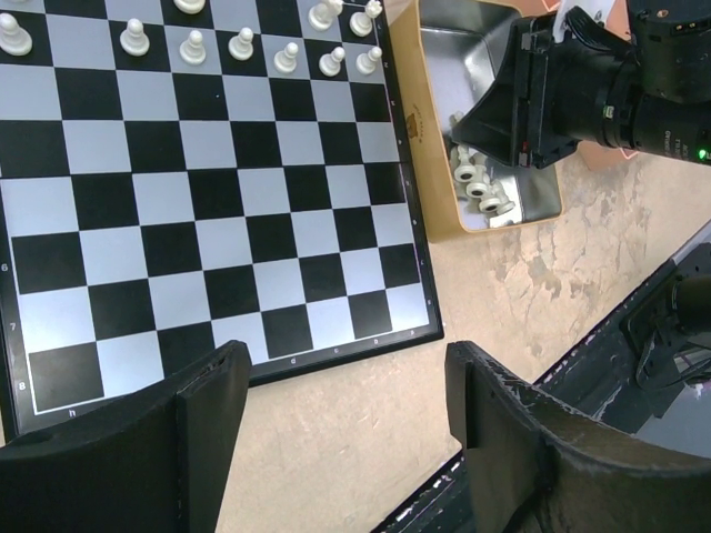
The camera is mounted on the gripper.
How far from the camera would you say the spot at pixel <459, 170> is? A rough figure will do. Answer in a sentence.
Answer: Relative to the camera, the spot at pixel <459, 170> sits at a depth of 40 cm.
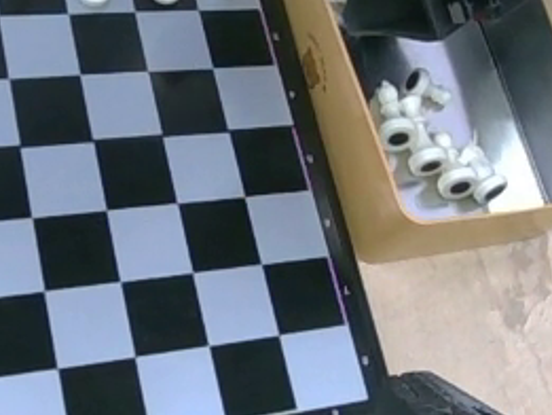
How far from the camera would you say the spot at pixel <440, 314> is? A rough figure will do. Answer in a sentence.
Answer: Relative to the camera, the spot at pixel <440, 314> sits at a depth of 44 cm.
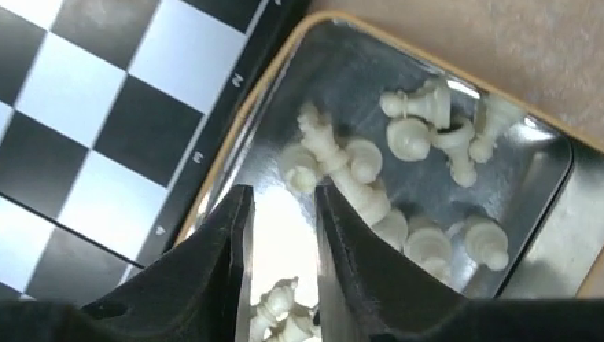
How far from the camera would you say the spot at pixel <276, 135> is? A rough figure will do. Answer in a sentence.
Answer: Relative to the camera, the spot at pixel <276, 135> sits at a depth of 23 cm.
